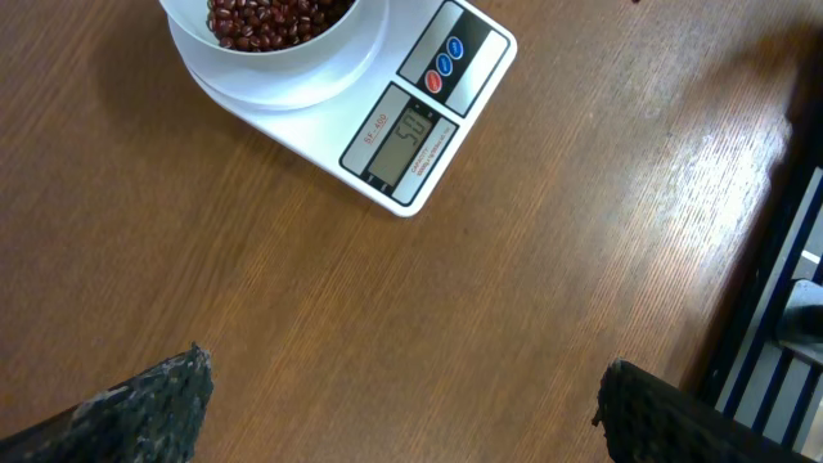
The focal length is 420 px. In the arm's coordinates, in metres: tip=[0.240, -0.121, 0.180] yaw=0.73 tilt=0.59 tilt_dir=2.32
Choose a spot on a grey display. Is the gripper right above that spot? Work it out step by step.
Grey display: at (409, 133)
Going straight down, the gripper lands at: (413, 319)
Offset right in the picture: about -0.004 m
Offset up in the picture: about 0.124 m
Picture right, in the arm's axes = (cos(yaw), sin(yaw)) = (cos(0.73), sin(0.73)) = (0.745, 0.667)
Picture up, in the arm's axes = (-sin(yaw), cos(yaw)) = (-0.667, 0.745)
Move = offset right * picture right + offset up * picture up = -0.004 * (0.745, 0.667) + 0.124 * (-0.667, 0.745) = (-0.086, 0.090) m
Target = tip + move = (0.240, -0.121) + (-0.086, 0.090) = (0.154, -0.031) m
Distance to move = sqrt((-0.086)^2 + 0.090^2) = 0.124 m
Lined up (within 0.02 m)? 0.124 >= 0.02, so no
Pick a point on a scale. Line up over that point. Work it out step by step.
Scale: at (376, 111)
Going straight down, the gripper lands at: (413, 319)
Offset right in the picture: about -0.027 m
Offset up in the picture: about 0.138 m
Picture right, in the arm's axes = (cos(yaw), sin(yaw)) = (cos(0.73), sin(0.73)) = (0.745, 0.667)
Picture up, in the arm's axes = (-sin(yaw), cos(yaw)) = (-0.667, 0.745)
Move = offset right * picture right + offset up * picture up = -0.027 * (0.745, 0.667) + 0.138 * (-0.667, 0.745) = (-0.112, 0.085) m
Target = tip + move = (0.240, -0.121) + (-0.112, 0.085) = (0.128, -0.036) m
Distance to move = sqrt((-0.112)^2 + 0.085^2) = 0.141 m
Lined up to begin with (within 0.02 m)? 0.141 >= 0.02, so no
